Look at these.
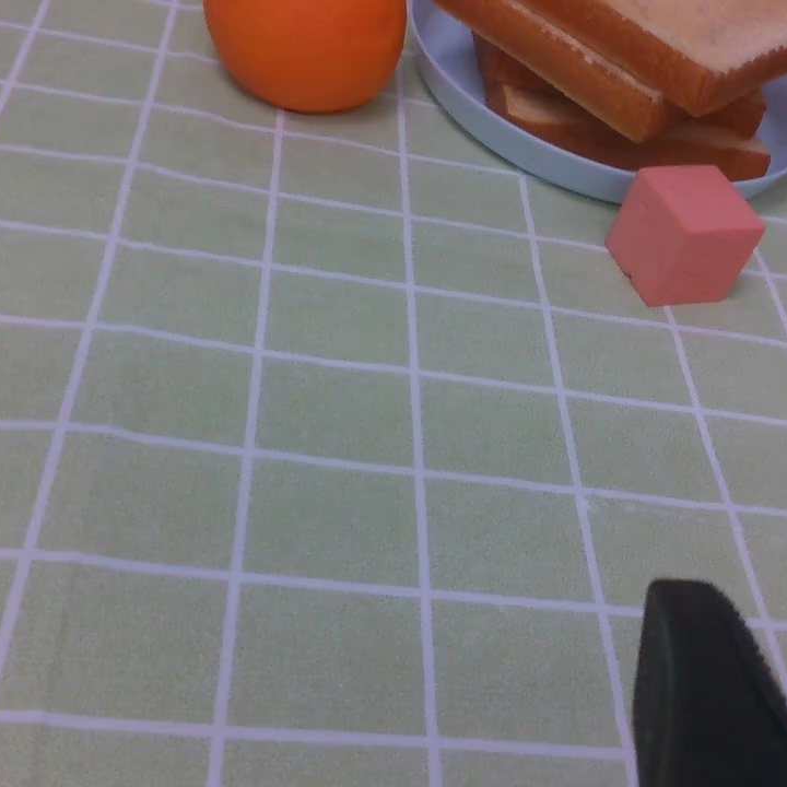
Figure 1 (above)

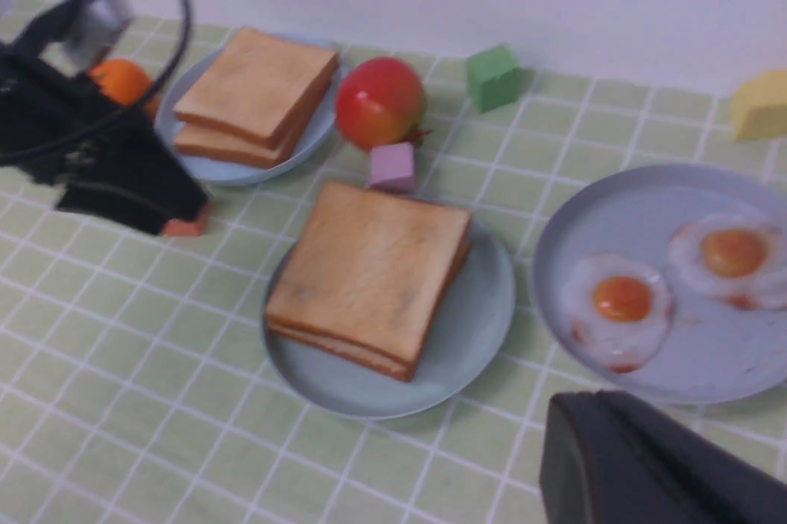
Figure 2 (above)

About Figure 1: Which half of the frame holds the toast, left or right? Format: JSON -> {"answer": "right"}
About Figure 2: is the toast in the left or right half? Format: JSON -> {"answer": "left"}
